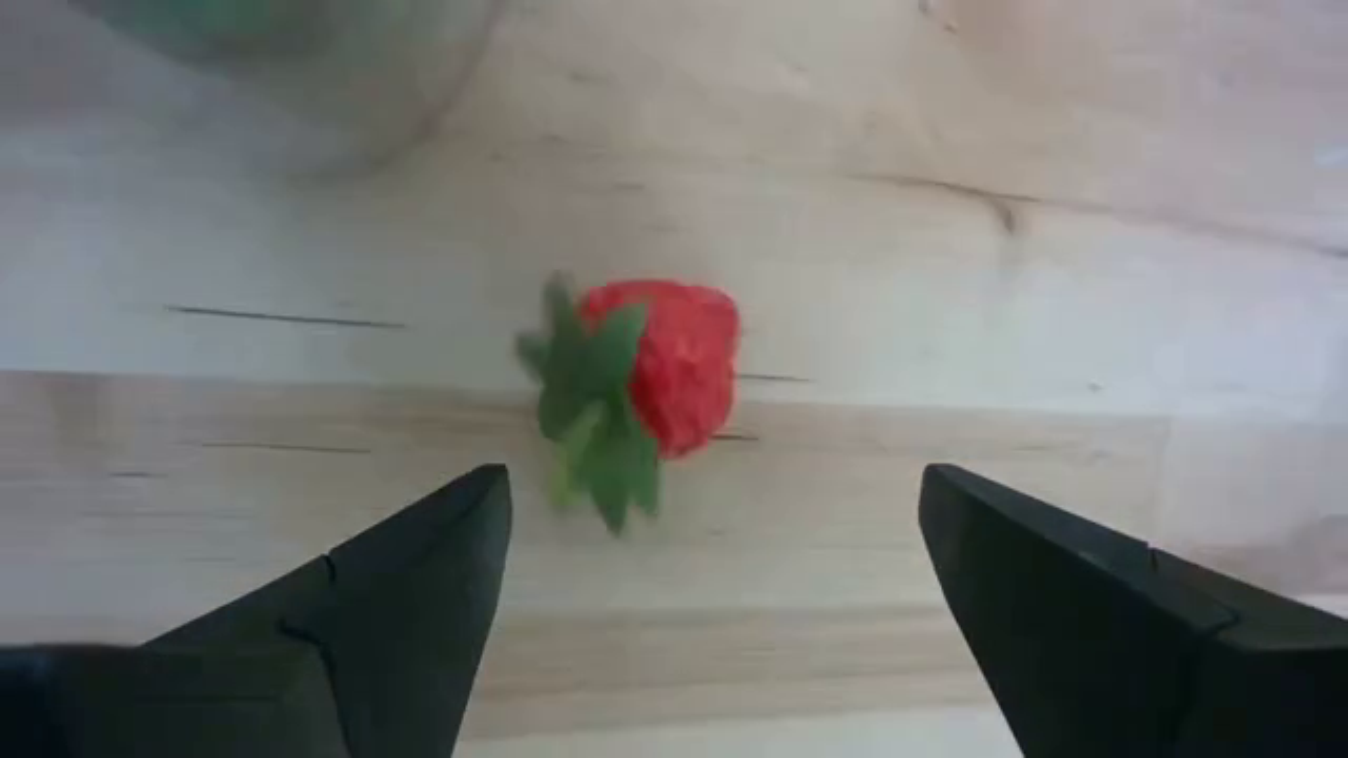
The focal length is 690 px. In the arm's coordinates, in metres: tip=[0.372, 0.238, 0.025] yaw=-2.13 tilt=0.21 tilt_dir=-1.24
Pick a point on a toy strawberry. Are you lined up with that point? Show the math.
Toy strawberry: at (628, 365)
Going straight down, the gripper lands at: (708, 449)
Offset right in the image ~ -0.016 m
Offset up in the image ~ 0.018 m
Image right, in the arm's axes = (cos(yaw), sin(yaw)) = (cos(-2.13), sin(-2.13)) = (-0.531, -0.848)
Image up, in the arm's axes = (-sin(yaw), cos(yaw)) = (0.848, -0.531)
Move = offset right * image right + offset up * image up = -0.016 * (-0.531, -0.848) + 0.018 * (0.848, -0.531) = (0.024, 0.004) m
Goal = tip + move = (0.372, 0.238) + (0.024, 0.004) = (0.396, 0.242) m
Length of the move = sqrt(0.024**2 + 0.004**2) = 0.024 m
Lined up (within 0.02 m)? 0.024 >= 0.02, so no
